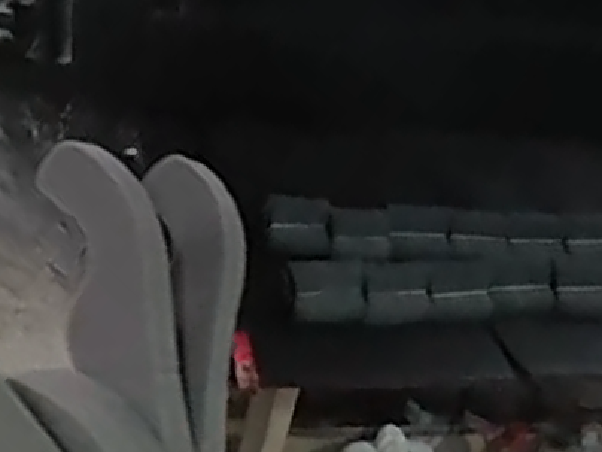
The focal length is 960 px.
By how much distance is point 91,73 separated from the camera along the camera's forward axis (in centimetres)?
136.1

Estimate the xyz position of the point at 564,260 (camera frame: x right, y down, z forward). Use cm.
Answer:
(31.9, 4.2, 122.0)

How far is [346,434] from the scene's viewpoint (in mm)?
1690

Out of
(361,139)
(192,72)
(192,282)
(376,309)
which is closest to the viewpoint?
(192,282)

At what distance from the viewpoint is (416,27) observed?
1.627m

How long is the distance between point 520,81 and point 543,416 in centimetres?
59.9

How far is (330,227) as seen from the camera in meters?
1.214

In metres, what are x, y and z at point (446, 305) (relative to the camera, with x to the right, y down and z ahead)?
(0.166, 0.091, 1.136)

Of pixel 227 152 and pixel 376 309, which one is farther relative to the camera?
pixel 227 152

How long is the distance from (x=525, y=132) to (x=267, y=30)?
0.558m

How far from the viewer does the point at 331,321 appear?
111.7 cm

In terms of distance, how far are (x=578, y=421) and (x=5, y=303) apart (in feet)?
3.533

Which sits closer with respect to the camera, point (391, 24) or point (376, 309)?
point (376, 309)

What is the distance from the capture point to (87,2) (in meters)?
1.292

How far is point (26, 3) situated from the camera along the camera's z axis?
49.74 inches

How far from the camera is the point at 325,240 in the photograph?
1213 millimetres

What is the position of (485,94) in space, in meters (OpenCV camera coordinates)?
(0.322, -0.232, 1.747)

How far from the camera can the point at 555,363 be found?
1.145m

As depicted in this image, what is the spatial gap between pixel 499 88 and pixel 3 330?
960 millimetres

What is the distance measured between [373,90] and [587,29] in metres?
0.346

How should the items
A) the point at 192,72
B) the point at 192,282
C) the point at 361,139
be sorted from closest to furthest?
the point at 192,282 → the point at 192,72 → the point at 361,139

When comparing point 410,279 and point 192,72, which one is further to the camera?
point 192,72

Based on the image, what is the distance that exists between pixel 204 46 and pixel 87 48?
0.181m
